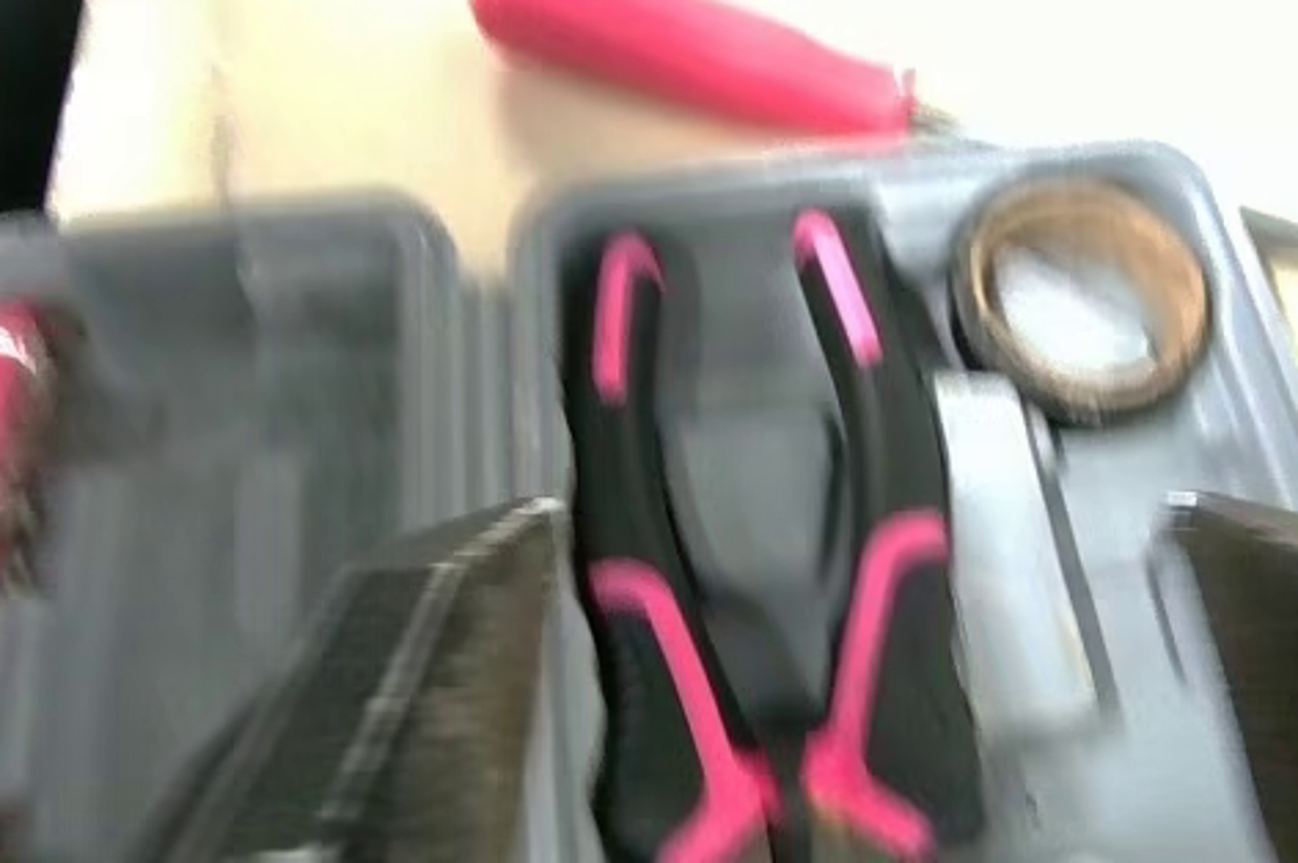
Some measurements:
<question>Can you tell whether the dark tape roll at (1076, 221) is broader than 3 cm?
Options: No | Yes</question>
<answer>Yes</answer>
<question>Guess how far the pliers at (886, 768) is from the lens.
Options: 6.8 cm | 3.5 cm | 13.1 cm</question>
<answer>13.1 cm</answer>
